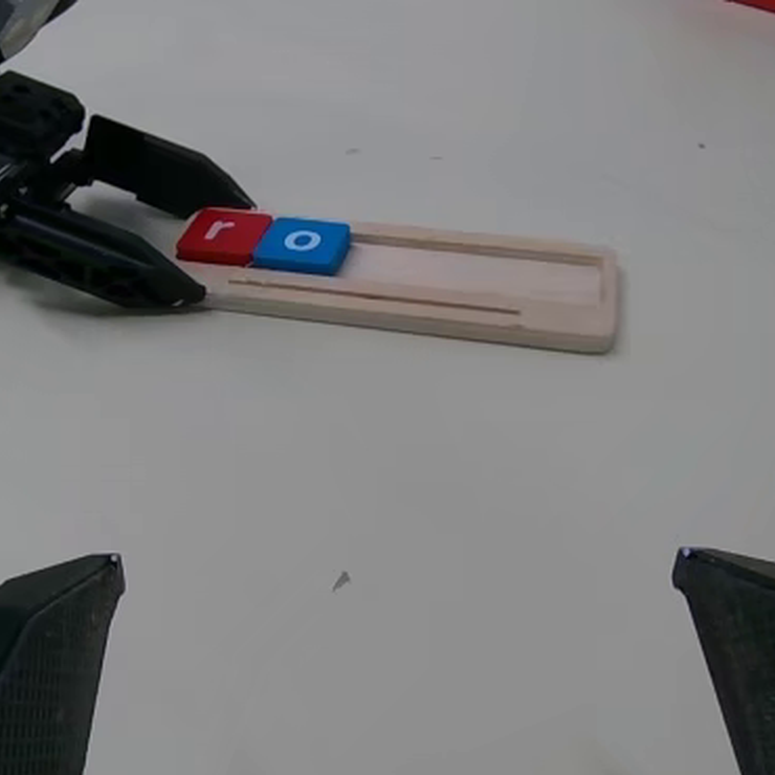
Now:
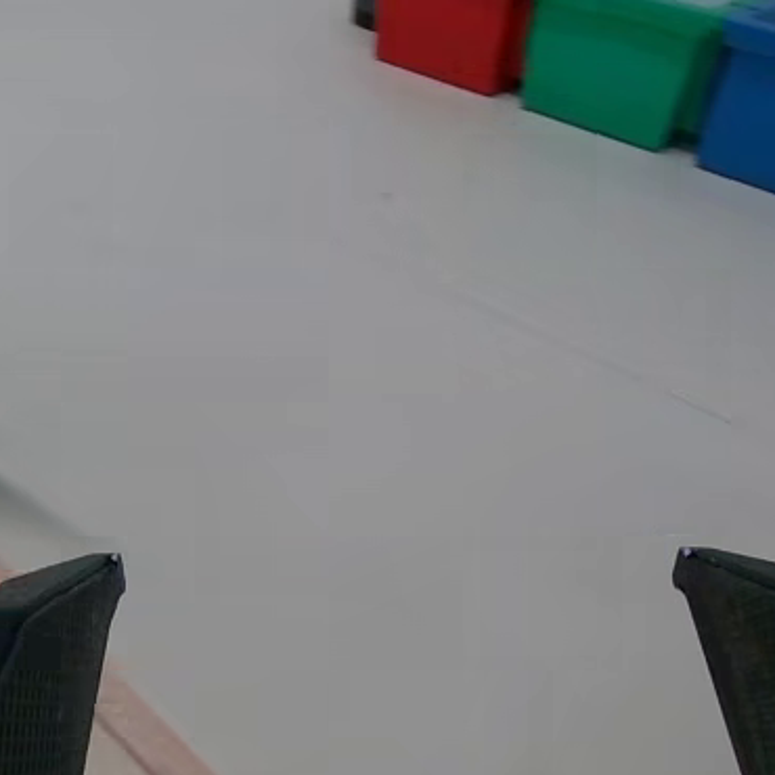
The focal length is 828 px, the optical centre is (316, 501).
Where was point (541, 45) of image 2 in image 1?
out of view
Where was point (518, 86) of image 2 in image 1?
out of view
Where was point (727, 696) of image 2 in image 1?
on the gripper
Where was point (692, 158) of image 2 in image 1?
out of view
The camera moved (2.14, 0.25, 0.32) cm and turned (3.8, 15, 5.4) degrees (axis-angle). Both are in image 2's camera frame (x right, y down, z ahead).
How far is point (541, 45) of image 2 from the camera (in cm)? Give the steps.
Match in image 1: out of view, so can't triangulate
Depth by eye ≈ 48.8 cm
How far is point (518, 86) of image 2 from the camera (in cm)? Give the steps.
Match in image 1: out of view, so can't triangulate
Depth by eye ≈ 55.0 cm
